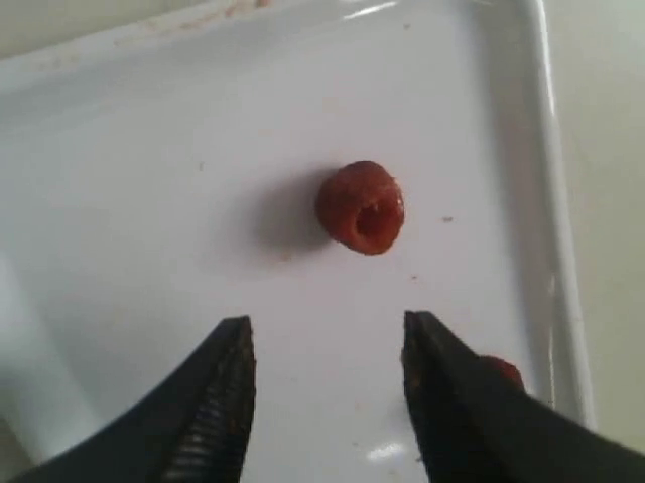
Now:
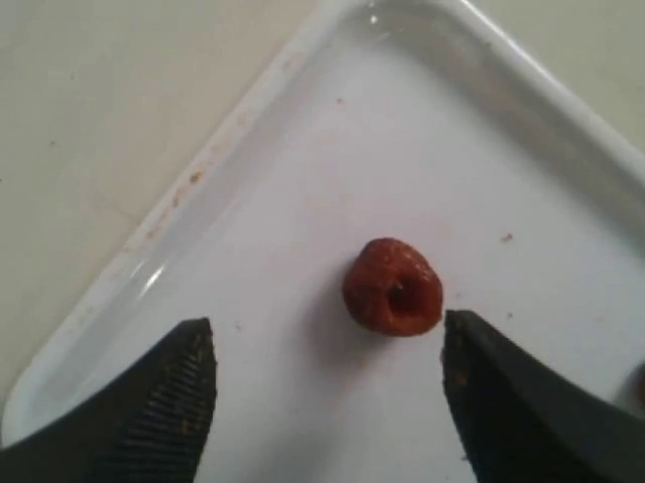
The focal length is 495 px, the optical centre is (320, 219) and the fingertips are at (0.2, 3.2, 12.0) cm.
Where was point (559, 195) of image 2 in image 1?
[498, 209]
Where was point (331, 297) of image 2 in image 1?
[298, 189]
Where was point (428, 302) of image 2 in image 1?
[387, 233]
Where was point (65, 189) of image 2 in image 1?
out of view
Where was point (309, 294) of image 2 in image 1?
[282, 176]
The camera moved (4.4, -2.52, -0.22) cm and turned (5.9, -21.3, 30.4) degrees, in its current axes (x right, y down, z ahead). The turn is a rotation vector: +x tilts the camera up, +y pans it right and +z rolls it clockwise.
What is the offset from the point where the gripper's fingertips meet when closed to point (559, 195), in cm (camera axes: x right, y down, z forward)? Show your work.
Same point in image 1: (498, 209)
Lens distortion: small
Without the rotation = (498, 209) rotated by (-5.9, 21.3, -30.4) degrees = (713, 97)
Disparity in x = 713 - 559 = 154 px
Pixels from centre = 713 - 320 = 393 px
Depth = (focal length * move right - pixels from centre * move ahead) / disparity = (495 * 4.4 - 393 * (-0.22)) / 154 = (2178 - (-86.46)) / 154 = 2264.46 / 154 = 14.7 cm
Right of the camera = (x - centre x) * depth / focal length = (559 - 320) * 14.7 / 495 = 7.1 cm
Down from the camera = (y - centre y) * depth / focal length = (195 - 219) * 14.7 / 495 = -0.7 cm
Offset = (right, down, depth) - fingertips = (7.1, -0.7, 14.7) - (0.2, 3.2, 12.0) = (6.9, -3.9, 2.7) cm
Between the fingers? no
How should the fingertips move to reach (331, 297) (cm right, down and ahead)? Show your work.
Same point in image 1: (298, 189)
Lens distortion: small
Without the rotation = (298, 189) rotated by (-5.9, 21.3, -30.4) degrees = (480, 204)
Disparity in x = 480 - 331 = 149 px
Pixels from centre = 480 - 320 = 160 px
Depth = (focal length * move right - pixels from centre * move ahead) / disparity = (495 * 4.4 - 160 * (-0.22)) / 149 = (2178 - (-35.2)) / 149 = 2213.2 / 149 = 14.9 cm
Right of the camera = (x - centre x) * depth / focal length = (331 - 320) * 14.9 / 495 = 0.3 cm
Down from the camera = (y - centre y) * depth / focal length = (297 - 219) * 14.9 / 495 = 2.3 cm
Offset = (right, down, depth) - fingertips = (0.3, 2.3, 14.9) - (0.2, 3.2, 12.0) = (0.1, -0.9, 2.9) cm
Between the fingers? no
